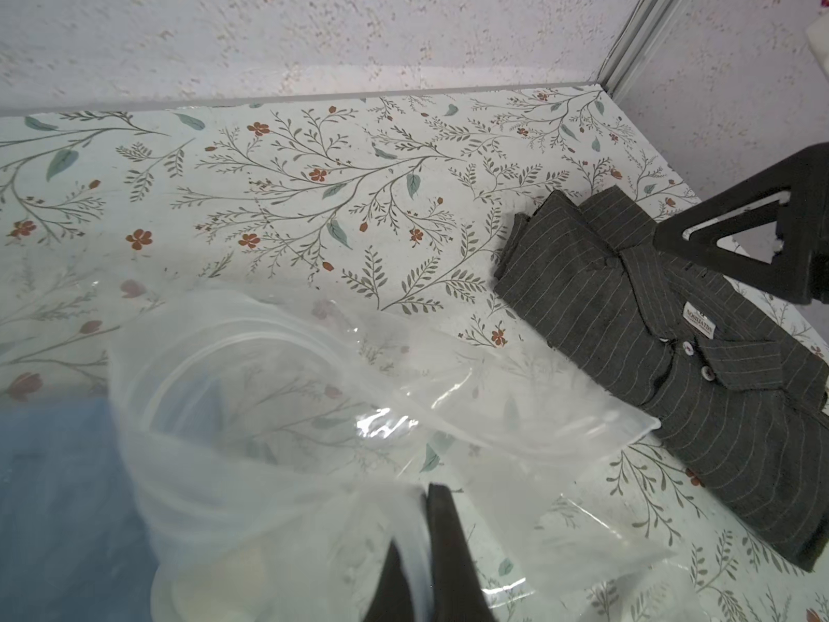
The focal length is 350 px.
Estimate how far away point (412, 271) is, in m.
0.289
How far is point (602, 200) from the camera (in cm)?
35.0
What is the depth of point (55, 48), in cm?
27.6
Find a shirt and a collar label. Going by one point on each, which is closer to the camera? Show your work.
Shirt: at (730, 383), depth ≈ 29.5 cm
Collar label: at (696, 318), depth ≈ 33.0 cm
Depths: 29.5 < 33.0
Answer: shirt
